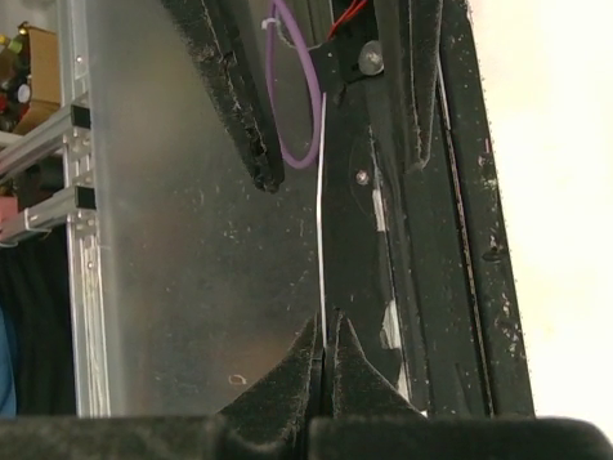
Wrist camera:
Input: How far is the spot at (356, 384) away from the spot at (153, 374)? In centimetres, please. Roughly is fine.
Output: That's roughly 58 cm.
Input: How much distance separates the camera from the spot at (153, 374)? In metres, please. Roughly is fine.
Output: Close to 0.61 m.
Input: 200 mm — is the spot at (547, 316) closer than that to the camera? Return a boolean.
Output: False
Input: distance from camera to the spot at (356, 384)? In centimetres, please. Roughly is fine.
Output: It's 9 cm away.
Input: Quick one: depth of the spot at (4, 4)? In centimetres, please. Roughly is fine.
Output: Close to 229 cm.
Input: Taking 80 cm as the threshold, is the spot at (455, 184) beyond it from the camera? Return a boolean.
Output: False
